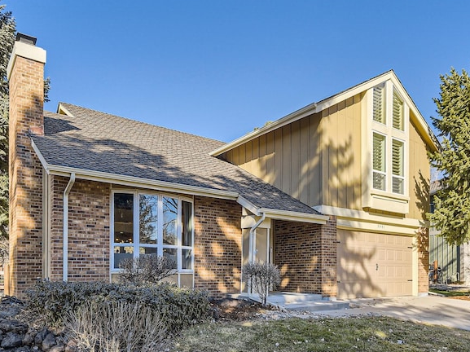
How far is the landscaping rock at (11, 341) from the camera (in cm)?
583.2
